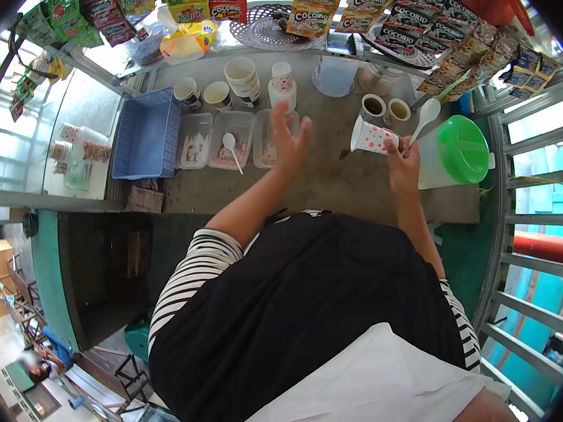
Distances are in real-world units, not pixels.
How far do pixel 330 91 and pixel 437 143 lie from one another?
0.356m

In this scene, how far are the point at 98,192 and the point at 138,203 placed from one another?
0.181 metres

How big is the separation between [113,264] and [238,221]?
1437mm

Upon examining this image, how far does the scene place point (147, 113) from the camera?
0.600 metres

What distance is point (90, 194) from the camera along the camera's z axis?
1.686 ft

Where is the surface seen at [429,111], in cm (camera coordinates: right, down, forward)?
(27.9, -18.9, 30.4)

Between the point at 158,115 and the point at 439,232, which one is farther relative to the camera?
the point at 439,232

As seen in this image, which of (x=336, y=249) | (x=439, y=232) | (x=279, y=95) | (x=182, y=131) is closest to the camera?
(x=336, y=249)

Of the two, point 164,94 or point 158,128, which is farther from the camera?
point 158,128

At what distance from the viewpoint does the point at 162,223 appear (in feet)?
4.881

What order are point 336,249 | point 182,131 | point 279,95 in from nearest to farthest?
1. point 336,249
2. point 279,95
3. point 182,131

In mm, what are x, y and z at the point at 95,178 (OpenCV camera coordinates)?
(-648, -121, 544)

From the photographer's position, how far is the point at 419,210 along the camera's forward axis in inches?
13.96

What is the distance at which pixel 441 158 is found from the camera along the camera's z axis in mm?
363

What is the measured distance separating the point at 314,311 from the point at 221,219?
0.285 meters

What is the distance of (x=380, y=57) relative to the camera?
1.343ft

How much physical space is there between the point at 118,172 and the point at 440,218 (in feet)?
3.518

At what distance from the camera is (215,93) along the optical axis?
0.514 m

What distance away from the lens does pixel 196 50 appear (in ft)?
1.219

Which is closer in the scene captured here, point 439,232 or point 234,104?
point 234,104

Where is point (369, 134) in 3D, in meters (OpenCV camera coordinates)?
(0.158, -0.139, 0.348)

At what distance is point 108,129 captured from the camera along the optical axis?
509 mm

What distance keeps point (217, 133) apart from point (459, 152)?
61.3 cm
